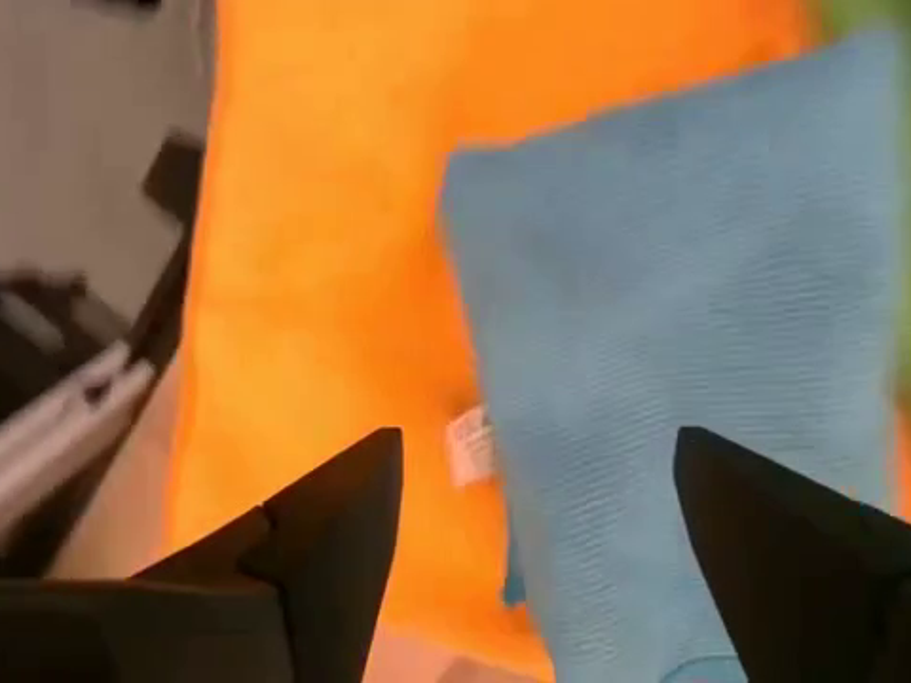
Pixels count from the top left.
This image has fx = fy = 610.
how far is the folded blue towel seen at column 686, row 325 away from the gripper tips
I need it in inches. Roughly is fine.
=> The folded blue towel seen at column 686, row 325 is 2 in away.
